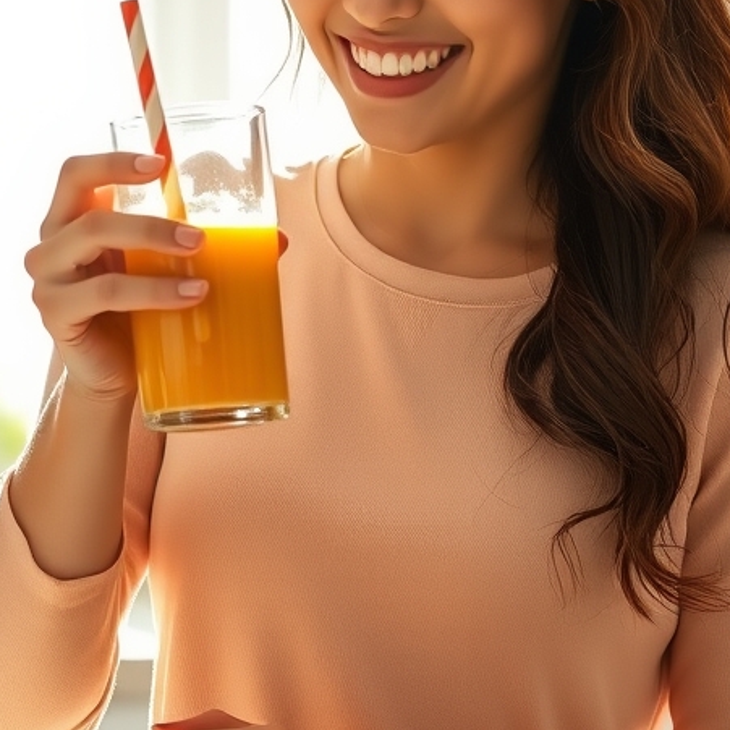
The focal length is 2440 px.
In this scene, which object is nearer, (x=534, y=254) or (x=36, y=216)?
(x=534, y=254)

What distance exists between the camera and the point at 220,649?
1.72m

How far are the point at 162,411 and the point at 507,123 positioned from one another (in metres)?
0.45

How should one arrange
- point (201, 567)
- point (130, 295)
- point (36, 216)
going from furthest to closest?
1. point (36, 216)
2. point (201, 567)
3. point (130, 295)

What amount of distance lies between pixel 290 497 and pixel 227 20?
87.6 inches

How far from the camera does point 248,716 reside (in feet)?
5.63

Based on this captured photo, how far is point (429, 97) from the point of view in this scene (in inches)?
65.0

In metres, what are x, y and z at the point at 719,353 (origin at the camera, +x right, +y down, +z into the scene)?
(0.25, -0.01, 1.73)

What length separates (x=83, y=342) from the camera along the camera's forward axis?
1.51 metres

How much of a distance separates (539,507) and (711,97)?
13.6 inches

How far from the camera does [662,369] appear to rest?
1.73 meters

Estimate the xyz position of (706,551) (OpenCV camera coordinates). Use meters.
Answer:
(0.24, 0.13, 1.70)

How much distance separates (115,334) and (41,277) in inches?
3.6

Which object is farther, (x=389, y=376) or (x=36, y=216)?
(x=36, y=216)

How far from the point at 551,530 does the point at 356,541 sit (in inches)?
5.3

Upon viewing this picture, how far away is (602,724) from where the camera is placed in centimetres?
170

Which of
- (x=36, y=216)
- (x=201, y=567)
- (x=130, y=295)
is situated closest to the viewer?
(x=130, y=295)

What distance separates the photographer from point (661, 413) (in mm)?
1694

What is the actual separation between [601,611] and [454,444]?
0.15 m

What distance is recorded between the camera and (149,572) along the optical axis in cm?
177

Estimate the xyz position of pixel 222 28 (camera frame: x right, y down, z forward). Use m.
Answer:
(-0.22, -0.53, 3.82)

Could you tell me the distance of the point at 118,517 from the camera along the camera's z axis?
1612 millimetres

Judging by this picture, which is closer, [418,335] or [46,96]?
[418,335]
